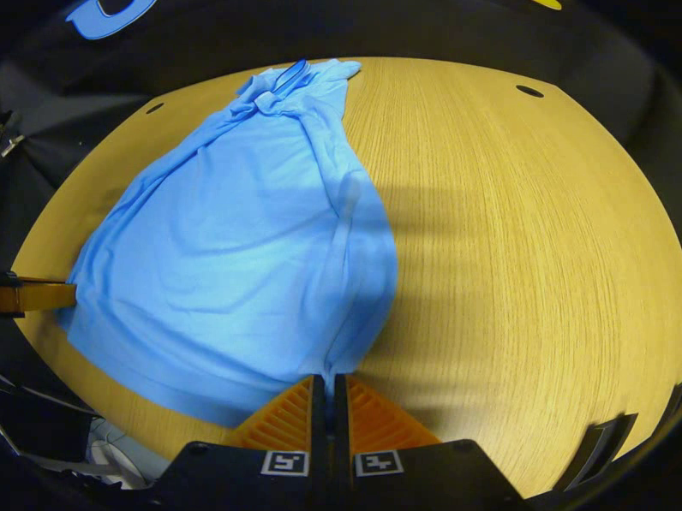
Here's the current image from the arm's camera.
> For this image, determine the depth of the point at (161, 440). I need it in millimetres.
From where the picture was taken, the point at (161, 440) is about 114 mm away.
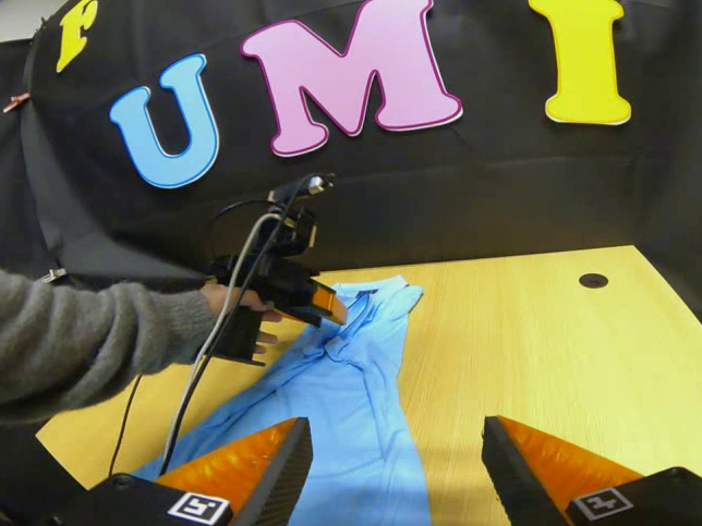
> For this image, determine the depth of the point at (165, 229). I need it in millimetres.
From where the picture was taken, the point at (165, 229) is about 810 mm away.
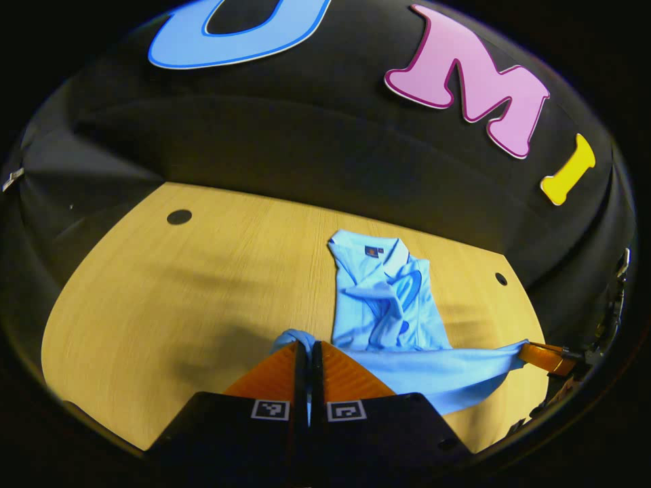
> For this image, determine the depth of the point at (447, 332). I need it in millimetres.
From where the picture was taken, the point at (447, 332) is about 296 mm away.
